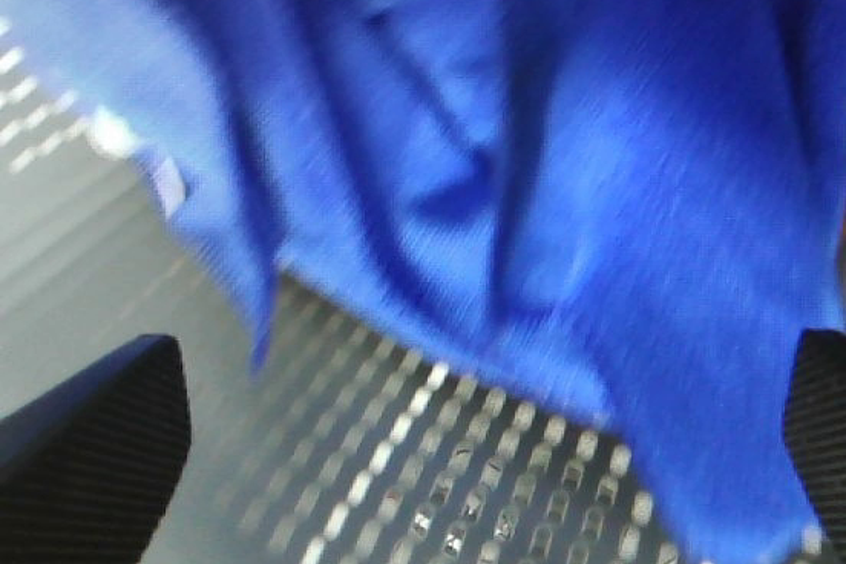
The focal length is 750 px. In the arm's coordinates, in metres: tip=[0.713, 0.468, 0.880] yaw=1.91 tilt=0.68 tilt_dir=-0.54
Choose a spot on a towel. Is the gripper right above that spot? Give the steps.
Towel: at (613, 161)
Spot straight below the gripper: (639, 170)
Offset right in the image ≈ -0.005 m
Offset up in the image ≈ 0.000 m
Image right, in the arm's axes = (cos(yaw), sin(yaw)) = (cos(1.91), sin(1.91)) = (-0.333, 0.943)
Image up, in the arm's axes = (-sin(yaw), cos(yaw)) = (-0.943, -0.333)
Move = offset right × image right + offset up × image up = -0.005 × (-0.333, 0.943) + 0.000 × (-0.943, -0.333) = (0.002, -0.005) m
Goal = tip + move = (0.713, 0.468) + (0.002, -0.005) = (0.715, 0.463) m
Distance to move = √(0.002² + (-0.005)²) = 0.005 m
Lined up (within 0.02 m)? 0.005 < 0.02, so yes
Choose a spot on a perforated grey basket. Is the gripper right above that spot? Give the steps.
Perforated grey basket: at (462, 497)
Spot straight below the gripper: (639, 170)
Offset right in the image ≈ -0.019 m
Offset up in the image ≈ -0.109 m
Image right, in the arm's axes = (cos(yaw), sin(yaw)) = (cos(1.91), sin(1.91)) = (-0.333, 0.943)
Image up, in the arm's axes = (-sin(yaw), cos(yaw)) = (-0.943, -0.333)
Move = offset right × image right + offset up × image up = -0.019 × (-0.333, 0.943) + (-0.109) × (-0.943, -0.333) = (0.109, 0.018) m
Goal = tip + move = (0.713, 0.468) + (0.109, 0.018) = (0.822, 0.486) m
Distance to move = √(0.109² + 0.018²) = 0.110 m
Lined up (within 0.02 m)? 0.110 ≥ 0.02, so no
